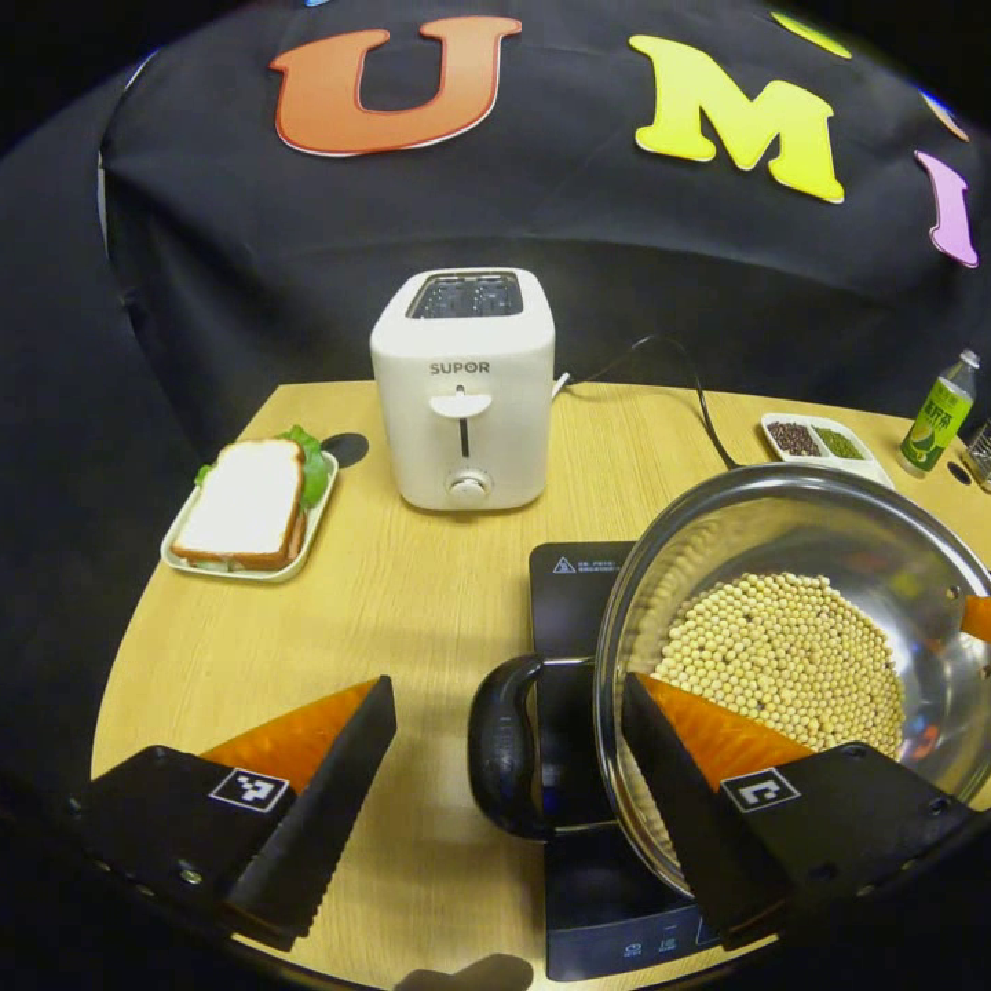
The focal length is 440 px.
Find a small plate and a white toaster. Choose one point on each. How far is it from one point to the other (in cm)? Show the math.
Small plate: pixel (219, 569), depth: about 25.4 cm
White toaster: pixel (463, 328), depth: about 23.8 cm
Gap across the image: about 24.7 cm
Depth gap = 25.4 - 23.8 = 1.6 cm
Distance = sqrt(gap across the image^2 + depth gap^2) = sqrt(24.7^2 + 1.6^2) = 24.8 cm
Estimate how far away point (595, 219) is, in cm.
39.0
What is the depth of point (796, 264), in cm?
41.8
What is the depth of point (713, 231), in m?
0.396
